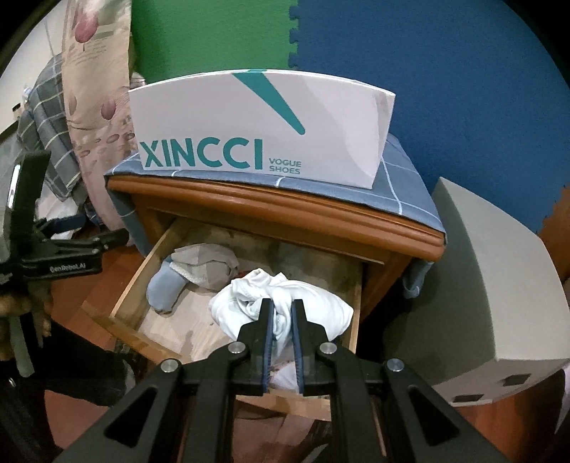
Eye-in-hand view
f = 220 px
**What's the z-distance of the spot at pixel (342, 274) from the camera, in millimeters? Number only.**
416

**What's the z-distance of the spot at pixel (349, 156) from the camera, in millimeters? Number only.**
198

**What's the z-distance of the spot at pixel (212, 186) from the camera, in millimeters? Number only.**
220

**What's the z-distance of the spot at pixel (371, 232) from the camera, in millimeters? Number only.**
199

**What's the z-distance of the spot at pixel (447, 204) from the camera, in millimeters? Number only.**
333

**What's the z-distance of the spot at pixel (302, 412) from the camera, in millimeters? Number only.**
157

